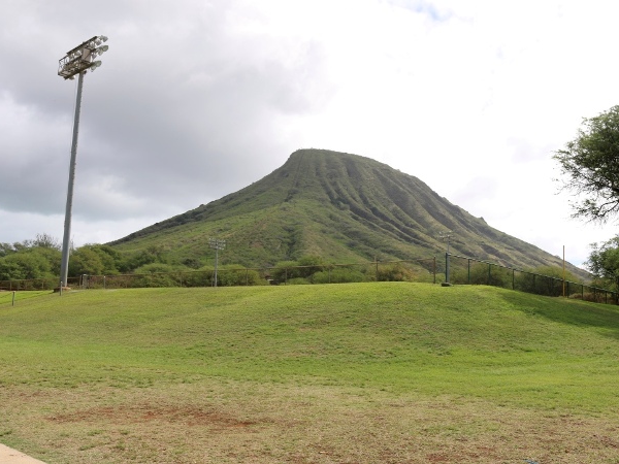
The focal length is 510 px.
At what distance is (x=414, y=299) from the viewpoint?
24121mm

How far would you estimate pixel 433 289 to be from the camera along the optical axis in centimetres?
2599

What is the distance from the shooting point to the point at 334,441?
23.5 ft

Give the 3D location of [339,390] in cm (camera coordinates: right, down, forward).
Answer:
(73, 378, 1203)

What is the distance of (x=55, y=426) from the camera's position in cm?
807

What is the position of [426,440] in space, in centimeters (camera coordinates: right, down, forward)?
(166, 296, 711)

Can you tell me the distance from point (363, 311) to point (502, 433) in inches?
603

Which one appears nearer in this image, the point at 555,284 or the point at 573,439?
the point at 573,439

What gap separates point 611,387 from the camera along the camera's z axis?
1132 centimetres

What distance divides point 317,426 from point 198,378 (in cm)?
635

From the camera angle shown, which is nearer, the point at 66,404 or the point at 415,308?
the point at 66,404

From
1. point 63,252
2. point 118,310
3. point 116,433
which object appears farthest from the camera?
point 63,252

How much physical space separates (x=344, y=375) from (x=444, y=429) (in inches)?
264

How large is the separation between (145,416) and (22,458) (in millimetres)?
3018

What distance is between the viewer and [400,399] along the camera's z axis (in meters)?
10.6

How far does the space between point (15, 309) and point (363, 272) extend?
39561 mm

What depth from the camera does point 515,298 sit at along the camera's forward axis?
24626 mm

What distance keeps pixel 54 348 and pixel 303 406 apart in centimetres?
1460

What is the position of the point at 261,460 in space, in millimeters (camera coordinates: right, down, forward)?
(-593, 2834, 6277)

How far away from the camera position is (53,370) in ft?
46.3

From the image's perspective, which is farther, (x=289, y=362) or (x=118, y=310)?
(x=118, y=310)

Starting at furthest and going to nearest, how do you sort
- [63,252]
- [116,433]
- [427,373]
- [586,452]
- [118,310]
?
1. [63,252]
2. [118,310]
3. [427,373]
4. [116,433]
5. [586,452]

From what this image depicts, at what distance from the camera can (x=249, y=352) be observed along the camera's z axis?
18.3 m
